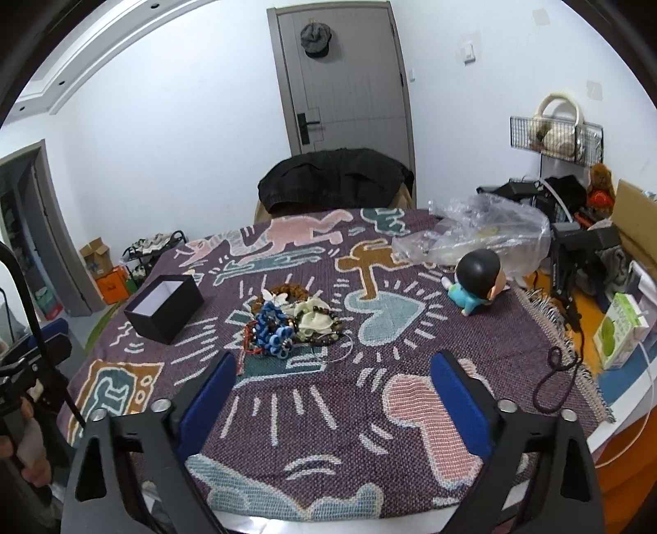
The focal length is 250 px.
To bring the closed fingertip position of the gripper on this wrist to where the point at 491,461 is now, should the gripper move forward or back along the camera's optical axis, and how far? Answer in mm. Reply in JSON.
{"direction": "back", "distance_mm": 85}

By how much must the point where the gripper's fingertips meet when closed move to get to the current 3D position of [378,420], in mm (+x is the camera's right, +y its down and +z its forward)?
(42, 92, 81)

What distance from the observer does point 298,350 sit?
299 millimetres

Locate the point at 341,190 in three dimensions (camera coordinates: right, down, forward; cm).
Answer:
(2.8, -27.9, 73.3)

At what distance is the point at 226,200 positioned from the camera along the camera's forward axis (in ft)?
5.62

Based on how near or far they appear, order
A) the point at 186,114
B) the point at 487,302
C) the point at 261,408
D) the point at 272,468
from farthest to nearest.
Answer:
the point at 186,114 > the point at 487,302 > the point at 261,408 > the point at 272,468

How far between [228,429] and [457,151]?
4.523 feet

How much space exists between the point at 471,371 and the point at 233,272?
454 millimetres

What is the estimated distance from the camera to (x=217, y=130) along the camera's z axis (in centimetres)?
141.6

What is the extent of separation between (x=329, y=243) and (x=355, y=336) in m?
0.27

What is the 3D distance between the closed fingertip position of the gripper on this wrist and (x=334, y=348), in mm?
170

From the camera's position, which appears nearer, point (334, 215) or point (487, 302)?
point (487, 302)

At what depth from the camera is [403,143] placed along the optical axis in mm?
1582

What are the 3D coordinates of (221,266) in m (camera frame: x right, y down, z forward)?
(-0.246, -0.037, 0.524)

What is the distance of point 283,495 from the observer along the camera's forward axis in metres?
0.15

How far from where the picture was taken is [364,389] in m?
0.24

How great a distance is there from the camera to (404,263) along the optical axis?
423 millimetres

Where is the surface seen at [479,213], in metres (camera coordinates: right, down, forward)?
(0.267, -0.126, 0.394)

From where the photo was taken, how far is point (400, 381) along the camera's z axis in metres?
0.23

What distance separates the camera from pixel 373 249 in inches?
18.72

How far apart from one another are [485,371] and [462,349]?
3.9 cm

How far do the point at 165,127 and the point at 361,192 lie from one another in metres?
1.72

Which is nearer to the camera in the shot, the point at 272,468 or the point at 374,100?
the point at 272,468

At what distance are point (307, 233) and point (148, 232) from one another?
1962 millimetres

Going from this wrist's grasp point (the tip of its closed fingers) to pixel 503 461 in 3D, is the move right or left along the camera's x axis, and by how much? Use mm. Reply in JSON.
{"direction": "right", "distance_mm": 44}

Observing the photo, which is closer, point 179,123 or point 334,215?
point 334,215

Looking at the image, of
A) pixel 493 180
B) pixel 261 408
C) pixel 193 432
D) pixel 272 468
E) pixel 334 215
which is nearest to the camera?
pixel 193 432
